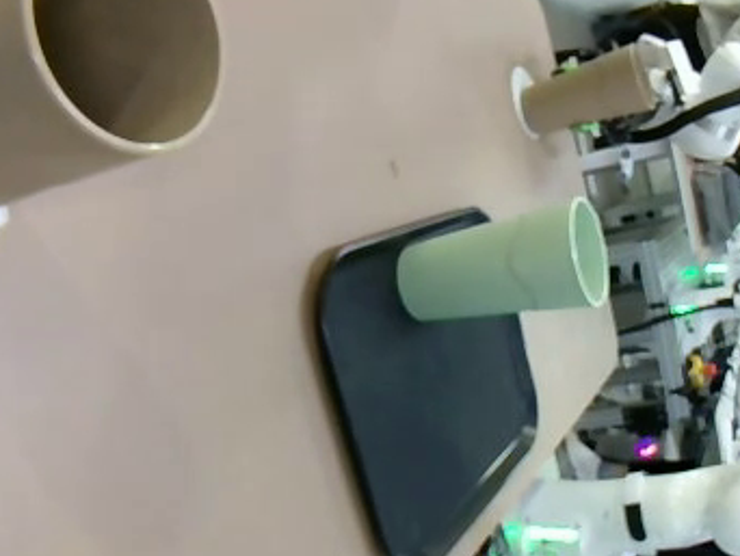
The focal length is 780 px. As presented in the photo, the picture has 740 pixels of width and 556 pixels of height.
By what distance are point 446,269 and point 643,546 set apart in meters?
0.641

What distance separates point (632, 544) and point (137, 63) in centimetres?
98.4

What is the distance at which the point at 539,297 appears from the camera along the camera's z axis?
1.942ft

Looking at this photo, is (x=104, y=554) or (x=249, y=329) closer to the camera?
(x=104, y=554)

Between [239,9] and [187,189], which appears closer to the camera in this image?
[187,189]

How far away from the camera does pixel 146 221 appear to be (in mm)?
440

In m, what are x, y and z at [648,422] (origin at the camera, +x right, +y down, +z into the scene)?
(1.076, 0.561, 2.896)

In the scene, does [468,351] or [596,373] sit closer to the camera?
[468,351]

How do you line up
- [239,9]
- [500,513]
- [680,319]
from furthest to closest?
[680,319], [500,513], [239,9]

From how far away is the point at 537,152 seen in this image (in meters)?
1.018

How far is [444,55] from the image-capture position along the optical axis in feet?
2.678

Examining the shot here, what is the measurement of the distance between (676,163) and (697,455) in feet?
4.034

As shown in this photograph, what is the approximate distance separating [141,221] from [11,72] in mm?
231

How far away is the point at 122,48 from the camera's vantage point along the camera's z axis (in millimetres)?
289

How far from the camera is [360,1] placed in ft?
2.254

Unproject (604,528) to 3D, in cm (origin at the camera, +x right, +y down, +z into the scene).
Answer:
(32.6, 35.5, 103.8)

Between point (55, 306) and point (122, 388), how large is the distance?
59 millimetres

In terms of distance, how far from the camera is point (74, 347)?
15.06 inches

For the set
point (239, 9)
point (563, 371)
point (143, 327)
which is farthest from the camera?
point (563, 371)

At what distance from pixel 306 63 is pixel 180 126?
35.7cm

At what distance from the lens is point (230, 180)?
0.507 meters

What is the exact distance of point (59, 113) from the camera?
0.213 meters

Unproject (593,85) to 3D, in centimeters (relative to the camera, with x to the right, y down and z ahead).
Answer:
(26.9, -24.1, 92.6)
